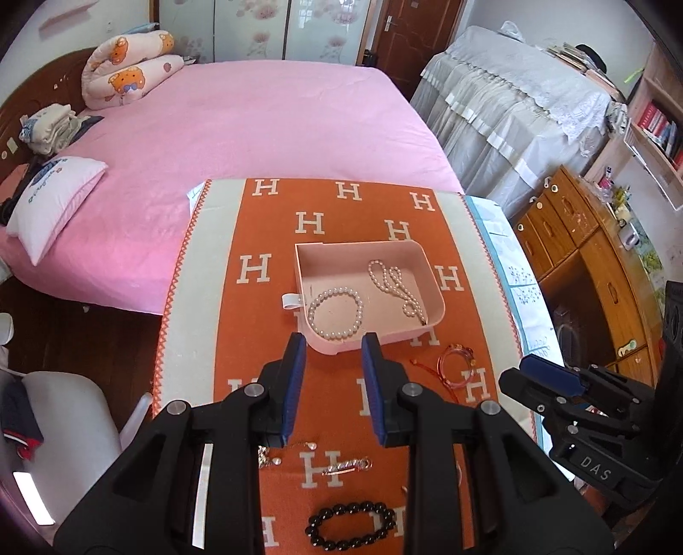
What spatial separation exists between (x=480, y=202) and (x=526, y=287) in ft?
0.751

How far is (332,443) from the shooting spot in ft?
0.810

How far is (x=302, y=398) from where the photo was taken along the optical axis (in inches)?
10.69

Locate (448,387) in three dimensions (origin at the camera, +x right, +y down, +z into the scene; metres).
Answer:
(0.150, 0.157, 0.299)

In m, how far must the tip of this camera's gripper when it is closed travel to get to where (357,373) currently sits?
0.192

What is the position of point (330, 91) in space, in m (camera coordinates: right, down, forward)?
(-0.023, -0.886, 1.096)

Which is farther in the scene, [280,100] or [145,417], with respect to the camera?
[280,100]

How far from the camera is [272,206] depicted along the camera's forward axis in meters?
0.424

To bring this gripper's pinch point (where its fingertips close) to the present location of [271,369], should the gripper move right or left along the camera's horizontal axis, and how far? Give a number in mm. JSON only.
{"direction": "left", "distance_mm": 24}

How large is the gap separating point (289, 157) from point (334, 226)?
16.40 inches

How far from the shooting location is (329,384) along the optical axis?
285 mm

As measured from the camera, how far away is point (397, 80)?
2622 mm

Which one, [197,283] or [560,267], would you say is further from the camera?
[560,267]

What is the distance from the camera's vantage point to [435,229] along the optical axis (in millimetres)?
454

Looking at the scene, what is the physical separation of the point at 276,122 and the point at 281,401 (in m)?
0.972

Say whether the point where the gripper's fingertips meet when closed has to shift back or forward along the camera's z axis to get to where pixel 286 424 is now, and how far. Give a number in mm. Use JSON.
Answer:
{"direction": "back", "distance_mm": 62}

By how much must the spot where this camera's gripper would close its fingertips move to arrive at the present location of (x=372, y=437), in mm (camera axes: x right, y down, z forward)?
(42, 159, 125)

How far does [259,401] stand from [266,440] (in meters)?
0.013

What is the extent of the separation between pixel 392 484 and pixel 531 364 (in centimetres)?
21.0

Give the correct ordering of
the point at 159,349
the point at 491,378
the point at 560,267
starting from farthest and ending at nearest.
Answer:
1. the point at 560,267
2. the point at 491,378
3. the point at 159,349

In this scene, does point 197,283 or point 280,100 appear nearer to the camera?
point 197,283

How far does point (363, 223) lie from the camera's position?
43.1cm

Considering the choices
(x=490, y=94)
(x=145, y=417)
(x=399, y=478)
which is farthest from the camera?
(x=490, y=94)

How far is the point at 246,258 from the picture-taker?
36.1cm

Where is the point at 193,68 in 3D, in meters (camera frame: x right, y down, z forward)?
(-1.022, -1.449, 1.269)

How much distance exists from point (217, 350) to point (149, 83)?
5.558 feet

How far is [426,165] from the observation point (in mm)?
807
